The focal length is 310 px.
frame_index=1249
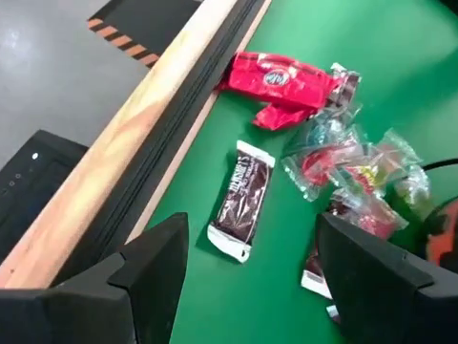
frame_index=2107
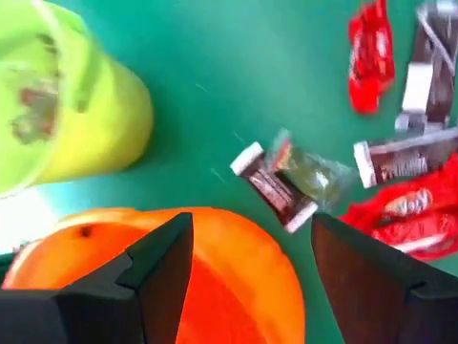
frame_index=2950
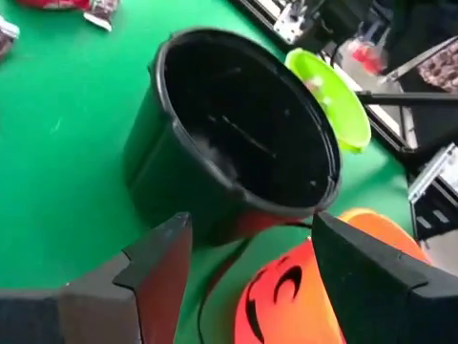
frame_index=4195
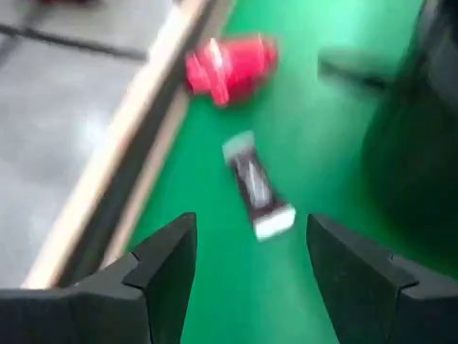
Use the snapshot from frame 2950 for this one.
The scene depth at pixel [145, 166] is 9.5 inches.
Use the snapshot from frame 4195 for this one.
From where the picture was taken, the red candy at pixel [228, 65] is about 11.3 inches away.
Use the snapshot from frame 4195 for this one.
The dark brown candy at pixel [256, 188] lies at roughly 9.7 inches from the camera.
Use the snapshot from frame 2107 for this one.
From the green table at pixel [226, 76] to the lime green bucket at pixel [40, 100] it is 6.3 inches.
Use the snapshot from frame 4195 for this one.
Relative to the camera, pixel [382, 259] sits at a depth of 2.8 inches.
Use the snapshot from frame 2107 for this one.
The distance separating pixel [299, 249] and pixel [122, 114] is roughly 7.0 inches.
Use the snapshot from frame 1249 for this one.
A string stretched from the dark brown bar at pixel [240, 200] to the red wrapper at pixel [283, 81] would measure 3.8 inches.
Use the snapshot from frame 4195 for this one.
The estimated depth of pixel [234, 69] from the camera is 11.2 inches.
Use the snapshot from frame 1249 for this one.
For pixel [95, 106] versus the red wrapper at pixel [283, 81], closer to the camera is the red wrapper at pixel [283, 81].
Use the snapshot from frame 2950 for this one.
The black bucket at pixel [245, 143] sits 13.7 inches from the camera.
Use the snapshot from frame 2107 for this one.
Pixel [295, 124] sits 9.9 inches from the camera.
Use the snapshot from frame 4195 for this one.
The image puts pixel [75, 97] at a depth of 57.4 inches.
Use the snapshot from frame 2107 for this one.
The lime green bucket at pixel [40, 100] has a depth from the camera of 10.3 inches.
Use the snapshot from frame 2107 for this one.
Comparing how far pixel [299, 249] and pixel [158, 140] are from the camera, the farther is pixel [158, 140].
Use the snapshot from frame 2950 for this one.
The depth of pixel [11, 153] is 10.0 inches.
